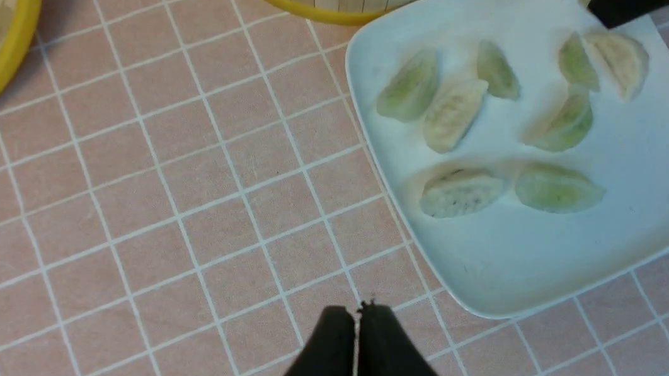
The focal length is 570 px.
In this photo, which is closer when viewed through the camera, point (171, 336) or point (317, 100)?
point (171, 336)

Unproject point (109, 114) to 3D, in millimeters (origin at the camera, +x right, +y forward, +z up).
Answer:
(-162, 417, 53)

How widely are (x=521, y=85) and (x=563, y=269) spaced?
0.459ft

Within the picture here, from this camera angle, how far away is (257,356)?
1.255 ft

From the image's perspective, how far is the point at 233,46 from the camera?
43.3 centimetres

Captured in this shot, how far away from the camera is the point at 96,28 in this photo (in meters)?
0.431

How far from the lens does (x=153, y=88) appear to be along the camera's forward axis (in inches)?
16.64

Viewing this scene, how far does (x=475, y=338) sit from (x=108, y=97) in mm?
313

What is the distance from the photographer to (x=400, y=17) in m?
0.420

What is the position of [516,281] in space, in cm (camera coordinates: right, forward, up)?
(12.8, 39.7, -6.6)

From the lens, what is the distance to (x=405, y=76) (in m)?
0.415

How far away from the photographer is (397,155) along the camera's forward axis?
41.1cm

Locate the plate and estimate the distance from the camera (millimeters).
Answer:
[571, 256], 403 millimeters

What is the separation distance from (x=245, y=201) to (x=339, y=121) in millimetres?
91

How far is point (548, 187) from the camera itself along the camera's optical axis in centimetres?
39.2

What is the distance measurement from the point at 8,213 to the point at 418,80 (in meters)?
0.301

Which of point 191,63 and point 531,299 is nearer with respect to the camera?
point 531,299
